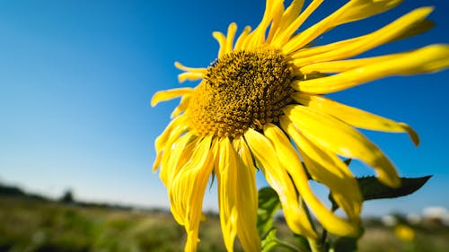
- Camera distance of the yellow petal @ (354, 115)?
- around 191 millimetres
